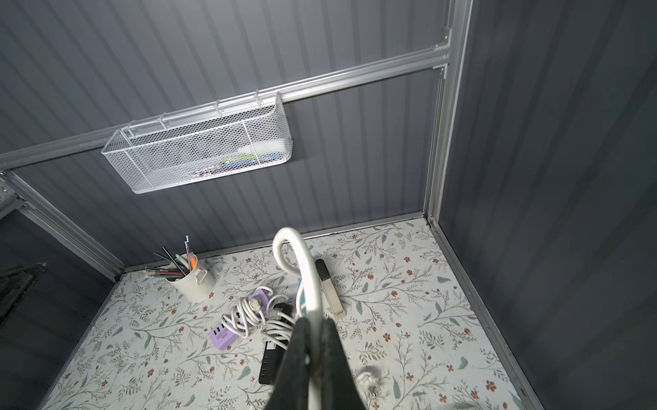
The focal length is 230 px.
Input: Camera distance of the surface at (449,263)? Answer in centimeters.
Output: 63.9
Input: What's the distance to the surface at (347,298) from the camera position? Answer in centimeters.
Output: 62.4
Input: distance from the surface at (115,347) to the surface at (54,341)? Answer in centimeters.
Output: 19.8
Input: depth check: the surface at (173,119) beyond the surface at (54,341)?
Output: No
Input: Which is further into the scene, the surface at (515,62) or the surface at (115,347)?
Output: surface at (115,347)
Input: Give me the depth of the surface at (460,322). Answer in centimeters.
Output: 53.0
